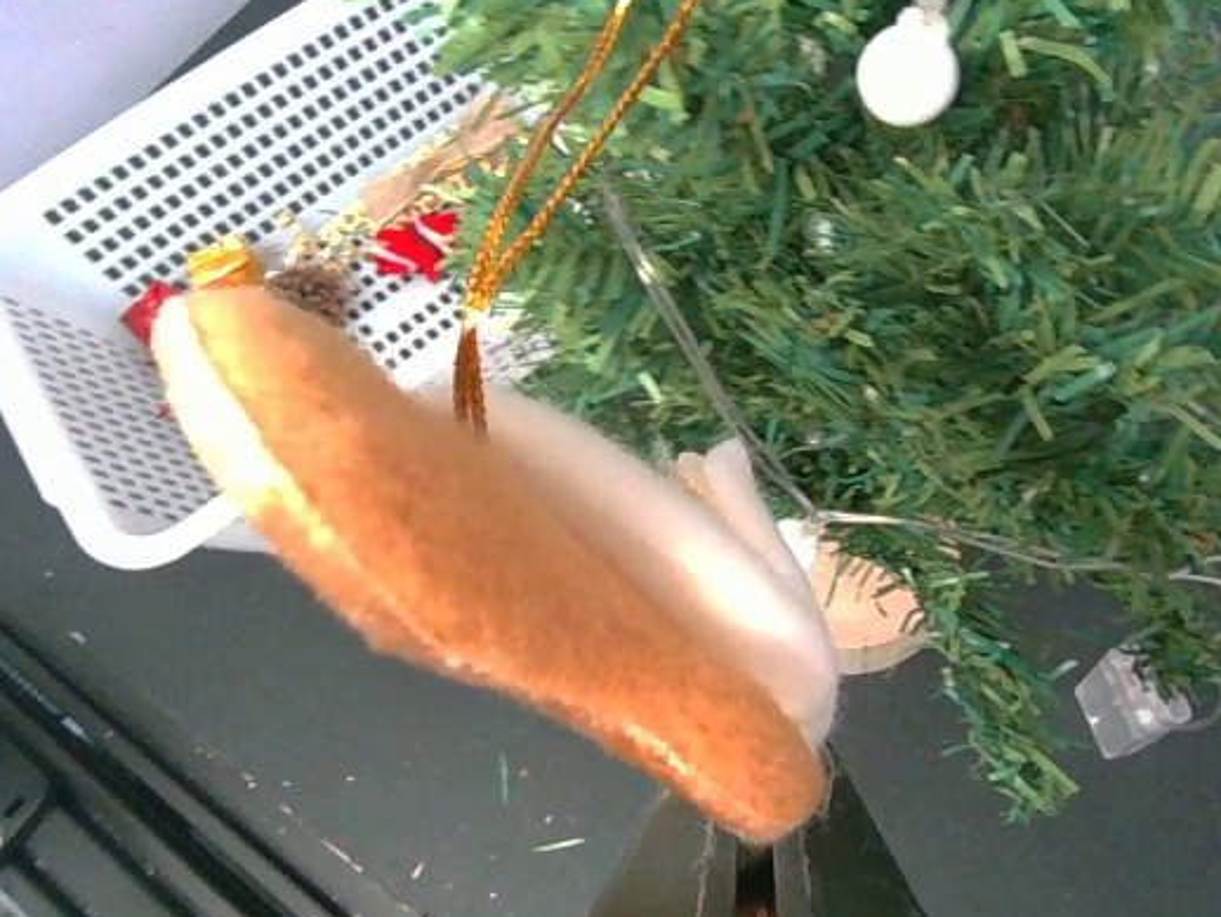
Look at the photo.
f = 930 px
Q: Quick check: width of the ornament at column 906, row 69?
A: 15 millimeters.
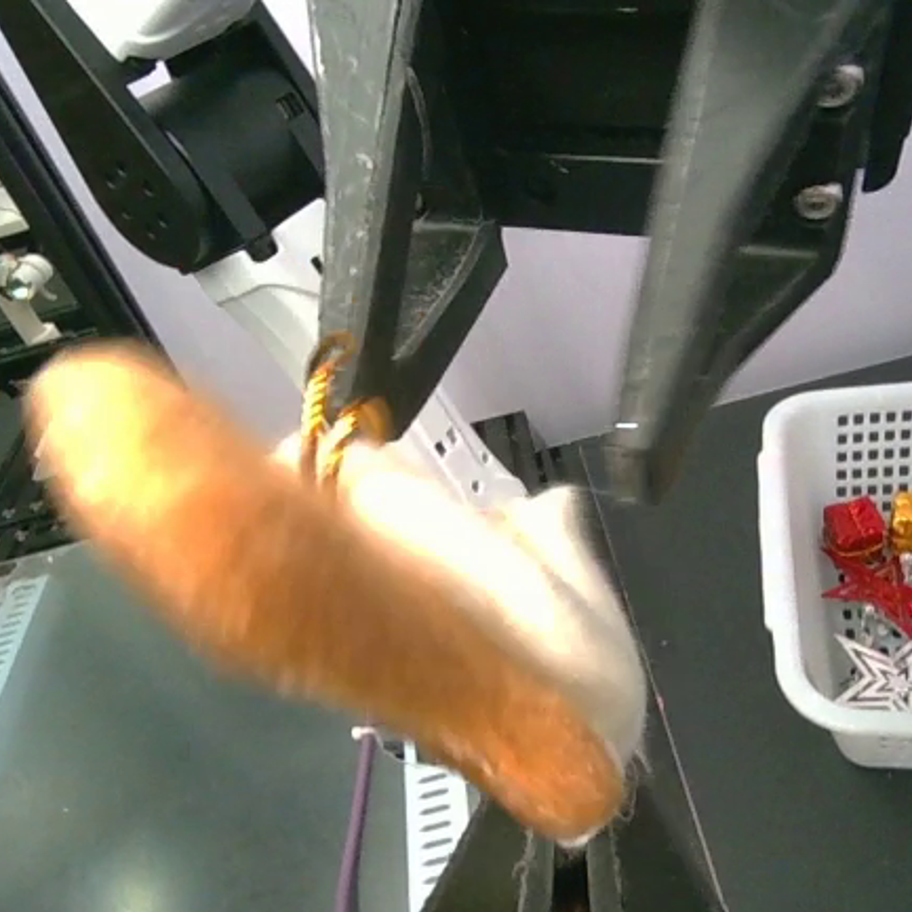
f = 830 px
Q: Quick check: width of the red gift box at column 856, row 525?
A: 39 millimeters.
